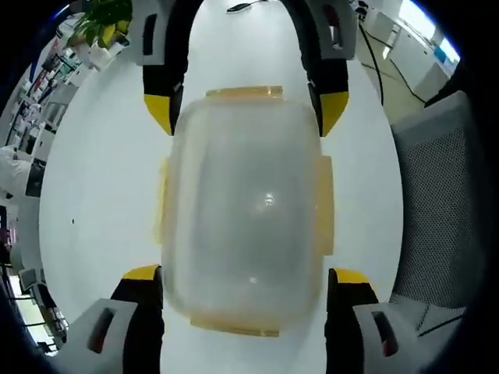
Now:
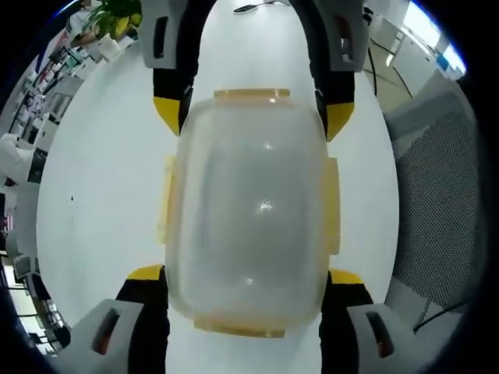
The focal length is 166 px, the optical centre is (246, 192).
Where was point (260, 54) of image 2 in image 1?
[254, 51]
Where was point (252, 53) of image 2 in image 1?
[245, 50]
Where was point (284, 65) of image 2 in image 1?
[280, 62]
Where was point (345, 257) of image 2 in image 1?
hidden
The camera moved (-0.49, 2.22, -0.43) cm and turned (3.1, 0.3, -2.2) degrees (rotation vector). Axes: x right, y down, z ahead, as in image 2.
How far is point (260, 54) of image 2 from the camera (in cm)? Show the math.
Match in image 1: (254, 51)
Lens distortion: too large to triangulate
Estimated depth ≈ 21.9 cm
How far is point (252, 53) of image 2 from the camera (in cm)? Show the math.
Match in image 1: (245, 50)
Lens distortion: too large to triangulate
Estimated depth ≈ 22.2 cm
